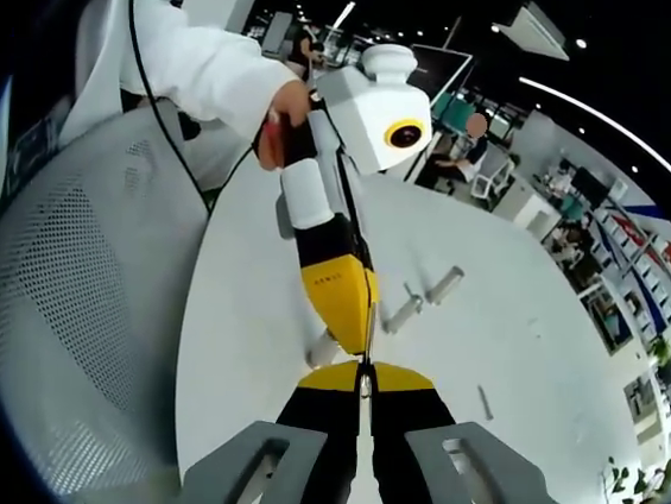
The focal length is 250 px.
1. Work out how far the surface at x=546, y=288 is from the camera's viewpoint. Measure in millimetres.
roughly 552 millimetres
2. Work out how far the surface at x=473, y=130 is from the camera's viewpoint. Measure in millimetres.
roughly 1720 millimetres
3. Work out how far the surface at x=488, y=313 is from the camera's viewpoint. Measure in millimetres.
roughly 368 millimetres
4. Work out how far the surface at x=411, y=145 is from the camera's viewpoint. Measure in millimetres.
roughly 159 millimetres
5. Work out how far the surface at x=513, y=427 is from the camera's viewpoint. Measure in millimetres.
roughly 212 millimetres
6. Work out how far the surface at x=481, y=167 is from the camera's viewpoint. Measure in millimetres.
roughly 2217 millimetres
